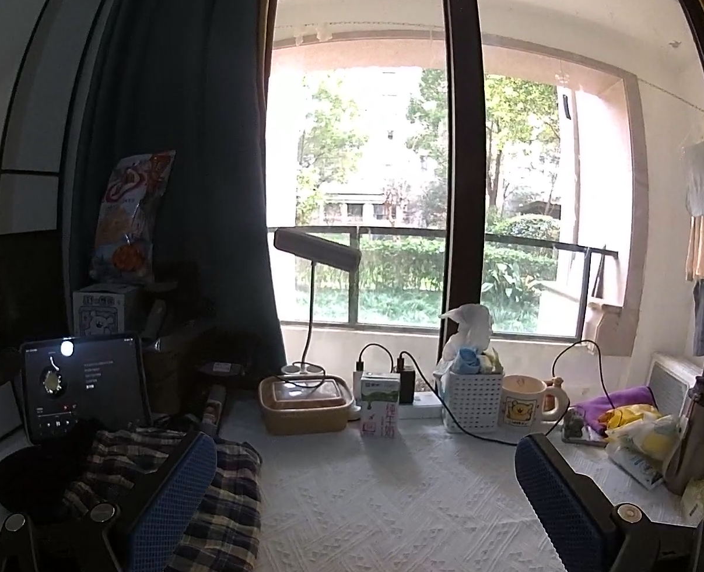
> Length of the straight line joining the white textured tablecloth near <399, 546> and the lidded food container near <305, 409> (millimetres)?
287
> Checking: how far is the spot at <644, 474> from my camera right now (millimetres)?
349
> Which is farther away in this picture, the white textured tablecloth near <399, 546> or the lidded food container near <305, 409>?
lidded food container
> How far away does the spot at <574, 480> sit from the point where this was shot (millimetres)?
72
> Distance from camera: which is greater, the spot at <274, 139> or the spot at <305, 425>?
spot at <274, 139>
